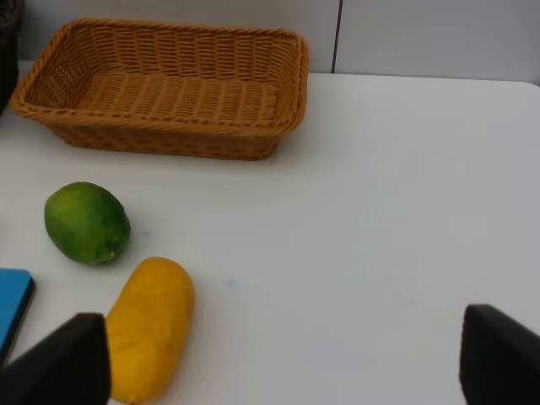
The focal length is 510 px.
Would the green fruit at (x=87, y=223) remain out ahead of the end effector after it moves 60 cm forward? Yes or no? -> No
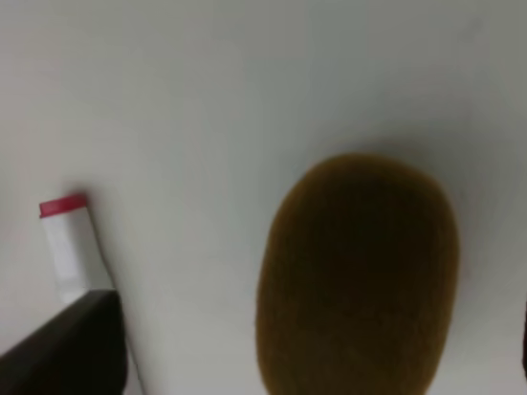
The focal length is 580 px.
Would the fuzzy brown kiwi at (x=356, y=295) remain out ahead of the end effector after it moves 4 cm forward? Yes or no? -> Yes
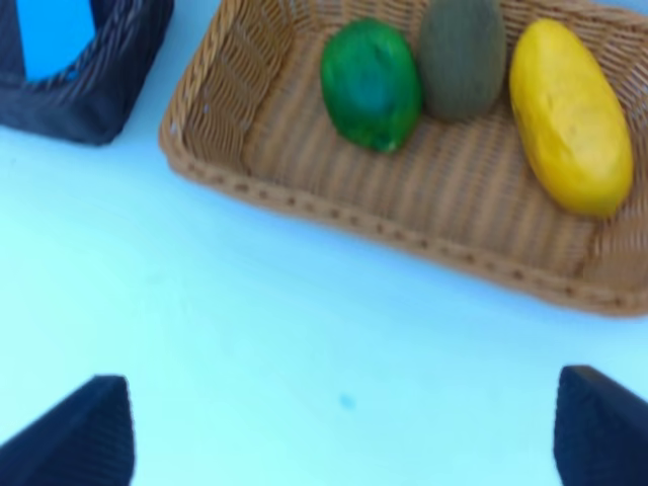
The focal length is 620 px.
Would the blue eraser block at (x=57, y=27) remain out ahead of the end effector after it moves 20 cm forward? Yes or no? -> Yes
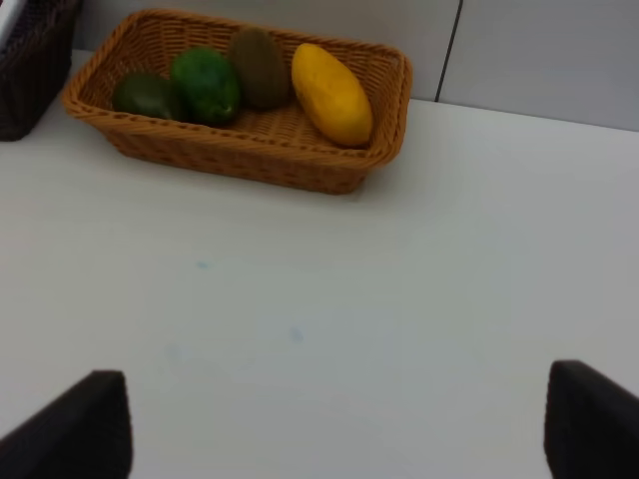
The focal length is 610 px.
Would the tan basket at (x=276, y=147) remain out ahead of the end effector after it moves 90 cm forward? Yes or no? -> No
